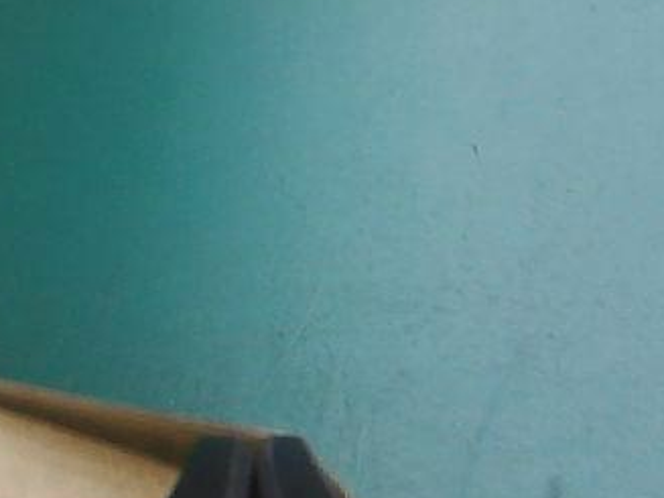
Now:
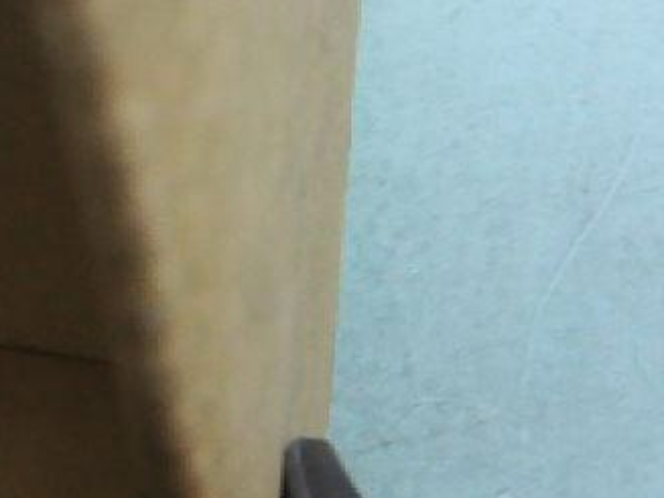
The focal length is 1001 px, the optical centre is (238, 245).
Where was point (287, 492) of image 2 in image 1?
on the gripper
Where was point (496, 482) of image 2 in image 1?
out of view
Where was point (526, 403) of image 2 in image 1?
hidden
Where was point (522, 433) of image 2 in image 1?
out of view
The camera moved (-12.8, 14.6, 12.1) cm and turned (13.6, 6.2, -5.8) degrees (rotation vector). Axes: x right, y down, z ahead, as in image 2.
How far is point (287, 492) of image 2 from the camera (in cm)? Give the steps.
Same point in image 1: it moves with the camera, so can't triangulate
Estimated depth ≈ 10.3 cm
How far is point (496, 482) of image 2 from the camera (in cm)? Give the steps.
Same point in image 1: out of view, so can't triangulate
Estimated depth ≈ 22.0 cm
